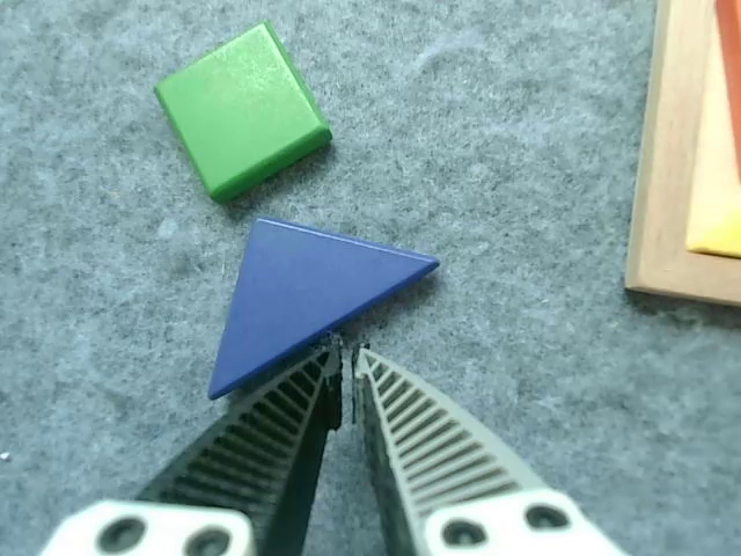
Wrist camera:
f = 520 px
**Question:** Estimate the true distance between the blue triangle near (314, 295) and the green square near (244, 110). In centimeters, please. Leave out the unit.
**Answer:** 5.1

**Question:** 6.2 cm of clearance, enough for the green square near (244, 110)? Answer yes or no.
**Answer:** Yes.

**Question:** Depth estimate for the green square near (244, 110), please. In centimeters, please. Leave out the unit.
**Answer:** 13.4

